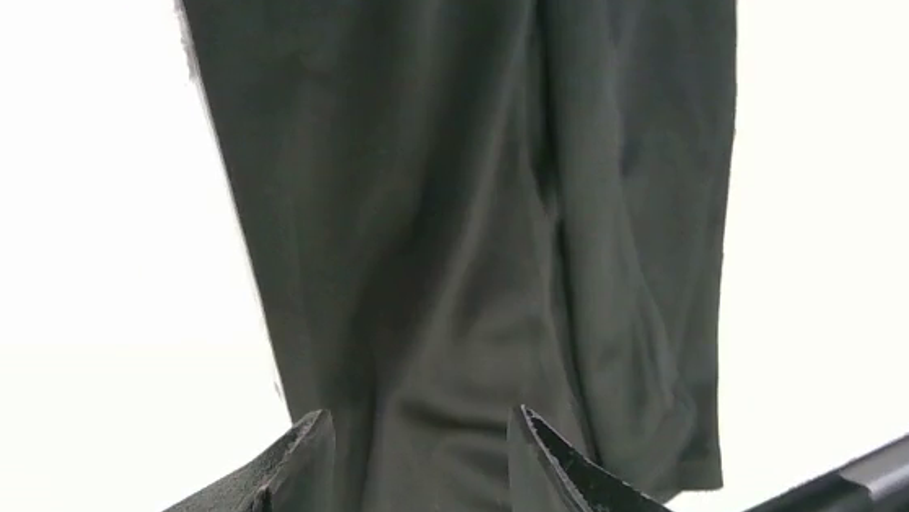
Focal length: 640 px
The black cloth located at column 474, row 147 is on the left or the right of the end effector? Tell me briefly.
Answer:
Right, that's it.
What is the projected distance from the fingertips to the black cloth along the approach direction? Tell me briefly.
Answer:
10.9 centimetres or so.
